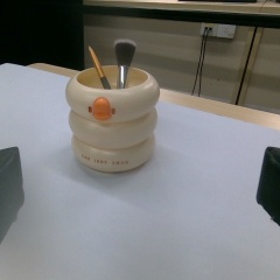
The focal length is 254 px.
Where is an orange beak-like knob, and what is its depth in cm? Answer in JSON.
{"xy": [101, 108], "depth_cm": 23.8}
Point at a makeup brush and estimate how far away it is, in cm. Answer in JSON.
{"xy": [122, 55], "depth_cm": 29.2}
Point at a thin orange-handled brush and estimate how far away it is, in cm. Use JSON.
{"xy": [97, 67], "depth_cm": 29.9}
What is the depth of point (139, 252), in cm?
20.6
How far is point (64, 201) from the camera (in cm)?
25.5
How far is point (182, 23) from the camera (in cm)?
140.2
